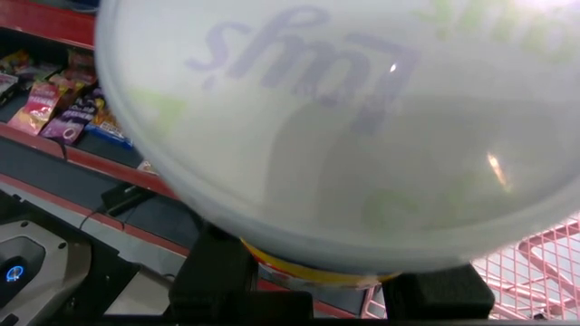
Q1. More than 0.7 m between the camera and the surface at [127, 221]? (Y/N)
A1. Y

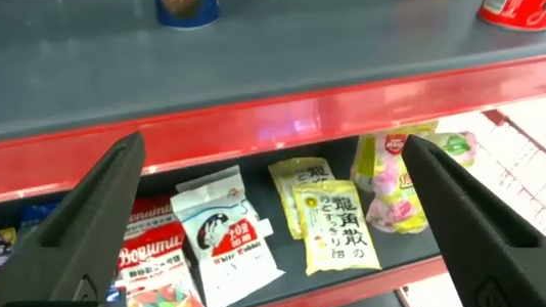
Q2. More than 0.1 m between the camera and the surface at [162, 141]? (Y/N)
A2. Y

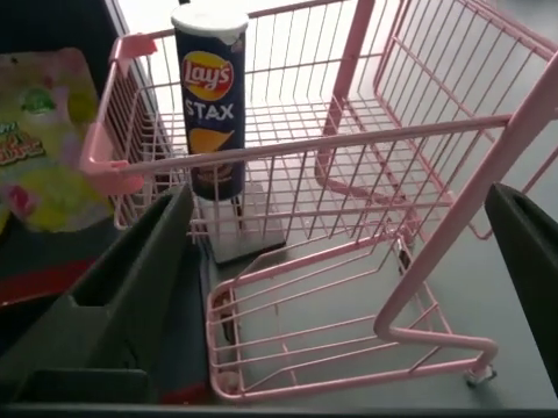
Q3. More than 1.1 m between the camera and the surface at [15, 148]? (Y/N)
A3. N

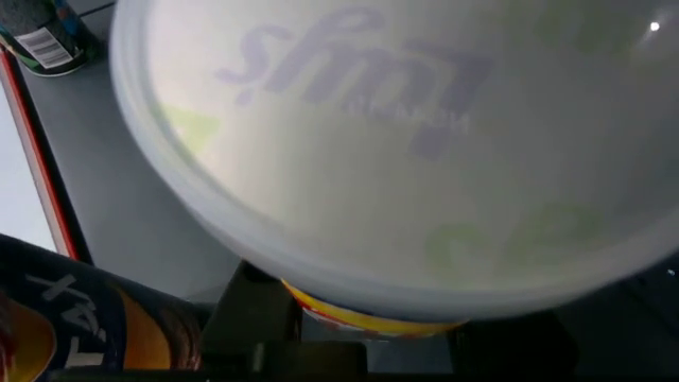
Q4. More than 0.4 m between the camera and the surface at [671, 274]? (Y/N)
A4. N

